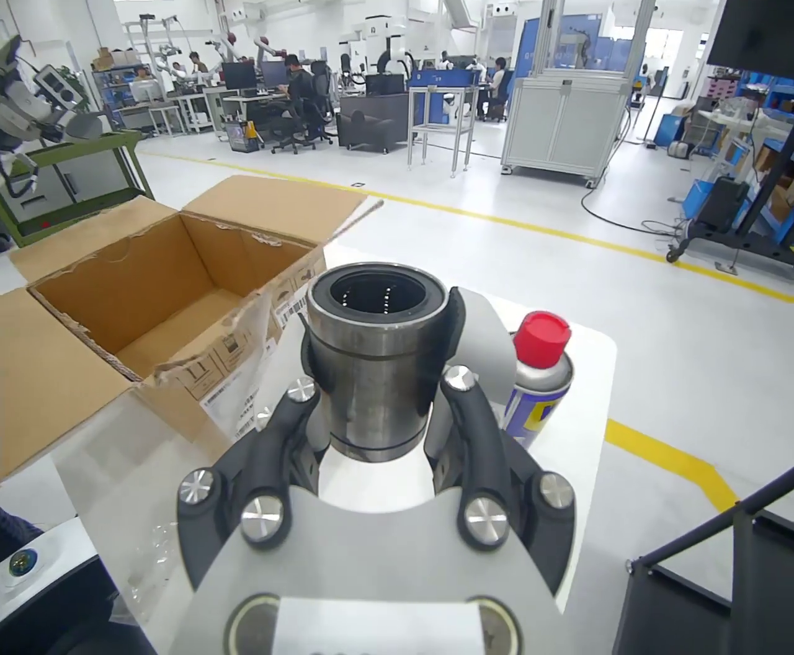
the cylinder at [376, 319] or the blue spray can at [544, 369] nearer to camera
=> The cylinder
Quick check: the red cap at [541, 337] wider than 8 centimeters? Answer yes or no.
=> No
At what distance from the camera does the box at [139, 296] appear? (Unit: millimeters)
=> 473 millimeters
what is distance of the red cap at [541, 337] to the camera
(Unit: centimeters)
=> 19.9 centimeters
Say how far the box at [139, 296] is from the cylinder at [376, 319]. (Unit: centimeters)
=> 54.5 centimeters
